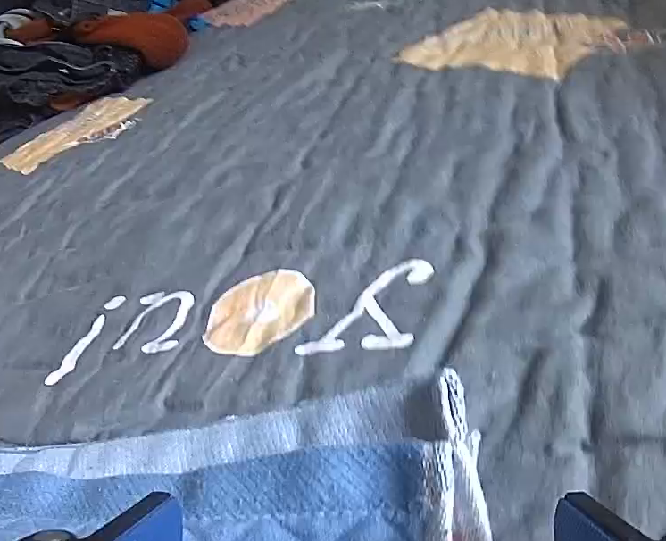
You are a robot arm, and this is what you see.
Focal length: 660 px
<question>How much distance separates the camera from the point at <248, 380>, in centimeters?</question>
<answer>29.2 cm.</answer>
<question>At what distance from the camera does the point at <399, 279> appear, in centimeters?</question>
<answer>32.2 cm.</answer>
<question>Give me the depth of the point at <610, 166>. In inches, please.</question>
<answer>13.9 in.</answer>
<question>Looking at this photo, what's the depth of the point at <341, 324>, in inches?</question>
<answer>12.1 in.</answer>
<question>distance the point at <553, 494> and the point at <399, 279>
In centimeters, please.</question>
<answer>14.6 cm.</answer>
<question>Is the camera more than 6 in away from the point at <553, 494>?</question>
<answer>Yes.</answer>
